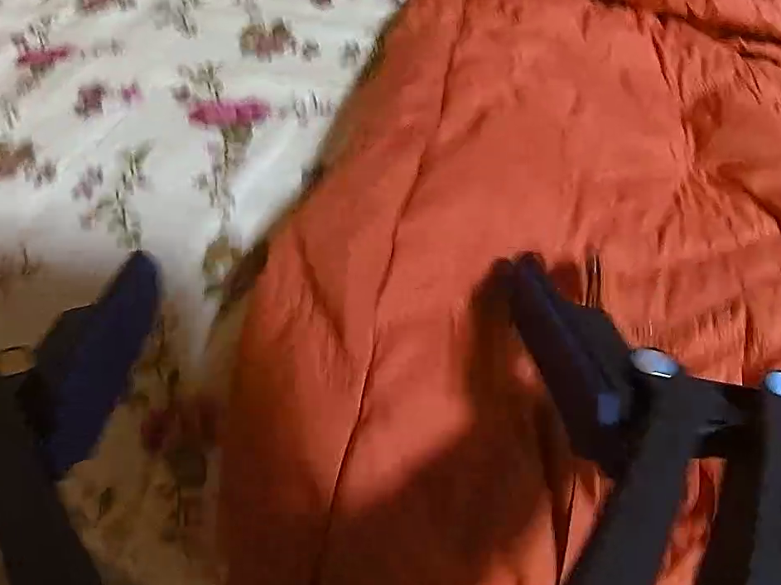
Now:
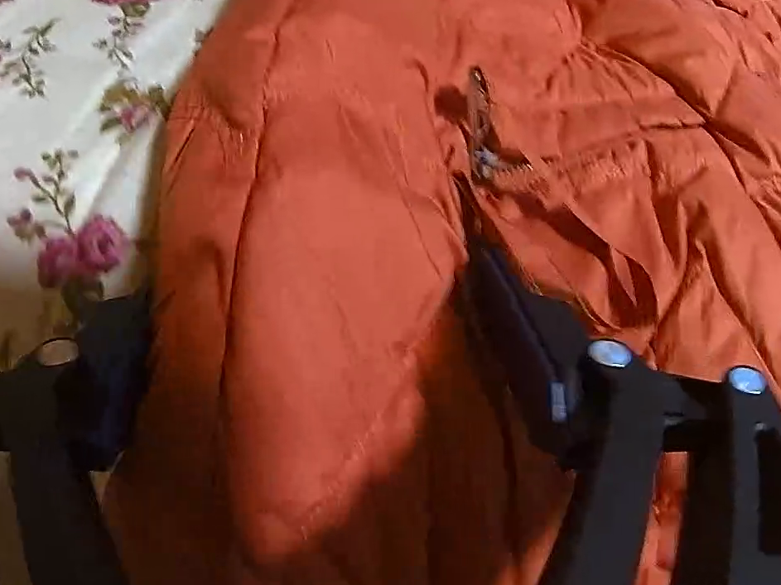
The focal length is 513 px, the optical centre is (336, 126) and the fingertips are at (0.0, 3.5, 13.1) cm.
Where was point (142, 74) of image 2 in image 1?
[245, 225]
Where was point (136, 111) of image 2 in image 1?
[241, 275]
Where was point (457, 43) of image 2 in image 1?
[579, 201]
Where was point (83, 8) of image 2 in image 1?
[179, 130]
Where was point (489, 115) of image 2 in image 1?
[598, 292]
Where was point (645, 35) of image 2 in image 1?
[757, 163]
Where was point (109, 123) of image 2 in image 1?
[212, 288]
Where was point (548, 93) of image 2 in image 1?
[659, 250]
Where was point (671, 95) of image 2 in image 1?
[775, 236]
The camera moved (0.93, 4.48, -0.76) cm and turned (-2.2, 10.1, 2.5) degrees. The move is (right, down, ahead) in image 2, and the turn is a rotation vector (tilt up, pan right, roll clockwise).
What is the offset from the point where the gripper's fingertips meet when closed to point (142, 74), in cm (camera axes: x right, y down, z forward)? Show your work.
In image 1: (245, 225)
Lens distortion: small
Corrected for the turn = (245, 225) rotated by (2.2, -10.1, -2.5) degrees = (153, 215)
Disparity in y = 215 - 74 = 141 px
Pixels from centre = 215 - 126 = 89 px
Depth = (focal length * move down - pixels from centre * move ahead) / disparity = (513 * 4.48 - 89 * (-0.76)) / 141 = (2298.24 - (-67.64)) / 141 = 2365.88 / 141 = 16.8 cm
Right of the camera ~ -6.7 cm
Down from the camera ~ -1.8 cm
From the fingertips = (right, down, depth) - fingertips = (-6.7, -1.8, 16.8) - (0.0, 3.5, 13.1) = (-6.7, -5.3, 3.7) cm
Would closing now pinch that exact spot? no
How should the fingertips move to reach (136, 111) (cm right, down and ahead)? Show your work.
In image 1: (241, 275)
Lens distortion: small
Corrected for the turn = (241, 275) rotated by (2.2, -10.1, -2.5) degrees = (151, 267)
Disparity in y = 267 - 111 = 156 px
Pixels from centre = 267 - 126 = 141 px
Depth = (focal length * move down - pixels from centre * move ahead) / disparity = (513 * 4.48 - 141 * (-0.76)) / 156 = (2298.24 - (-107.16)) / 156 = 2405.4 / 156 = 15.4 cm
Right of the camera ~ -6.3 cm
Down from the camera ~ -0.5 cm
From the fingertips = (right, down, depth) - fingertips = (-6.3, -0.5, 15.4) - (0.0, 3.5, 13.1) = (-6.3, -4.0, 2.3) cm
Would closing now pinch that exact spot? no
